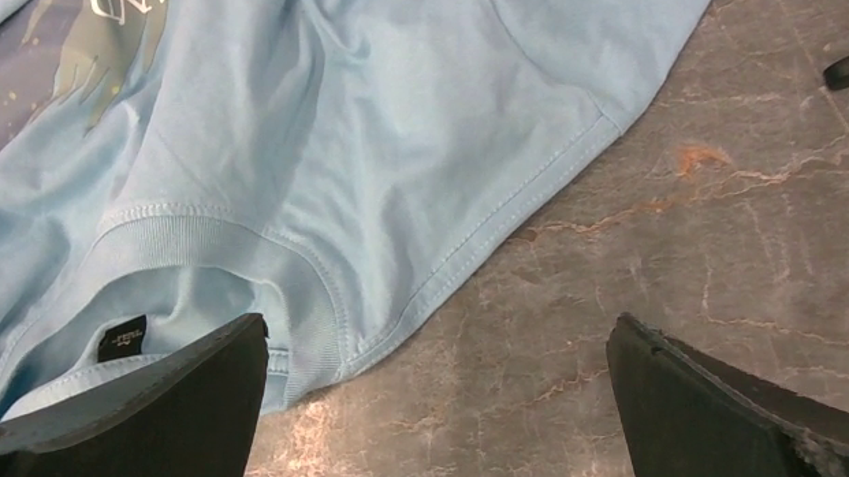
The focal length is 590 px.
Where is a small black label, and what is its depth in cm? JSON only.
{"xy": [120, 343], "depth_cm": 22.1}
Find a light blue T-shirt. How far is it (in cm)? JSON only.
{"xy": [226, 122], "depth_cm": 22.3}
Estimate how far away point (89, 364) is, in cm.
22.0
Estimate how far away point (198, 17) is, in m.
0.23
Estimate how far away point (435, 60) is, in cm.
23.7
